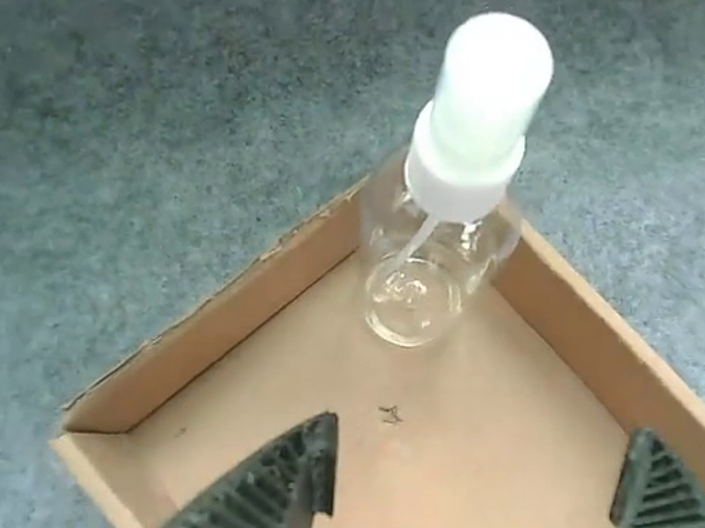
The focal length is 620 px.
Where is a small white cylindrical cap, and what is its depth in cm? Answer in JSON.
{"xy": [468, 141], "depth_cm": 11.0}
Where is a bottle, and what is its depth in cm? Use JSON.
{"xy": [435, 233], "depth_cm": 14.1}
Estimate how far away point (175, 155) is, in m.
0.249
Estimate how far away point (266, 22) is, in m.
0.267
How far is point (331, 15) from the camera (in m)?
0.271
